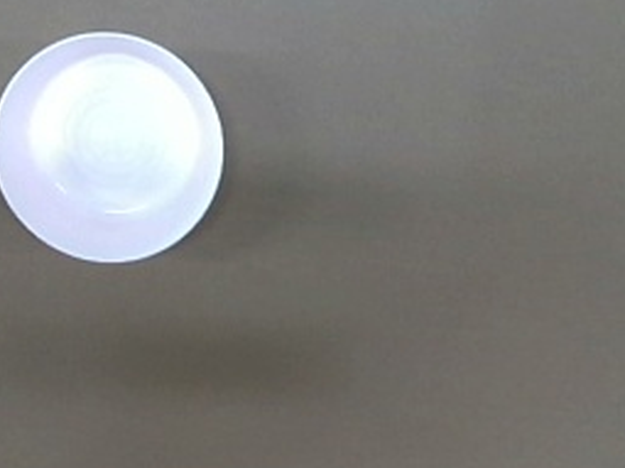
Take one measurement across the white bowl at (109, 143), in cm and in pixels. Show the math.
Actual size ≈ 12.4 cm
Edge pixels: (107, 33), (107, 260)
Size in pixels = 260 - 33 = 227 px
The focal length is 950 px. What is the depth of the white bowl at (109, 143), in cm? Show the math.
Depth = focal length × actual size / size in pixels = 950 × 12.4 / 227 = 51.9 cm
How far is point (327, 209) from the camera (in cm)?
54.9
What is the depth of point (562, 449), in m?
0.596
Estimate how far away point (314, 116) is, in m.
0.534
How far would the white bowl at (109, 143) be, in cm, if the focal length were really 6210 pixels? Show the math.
Depth = focal length × actual size / size in pixels = 6210 × 12.4 / 227 = 339.2 cm
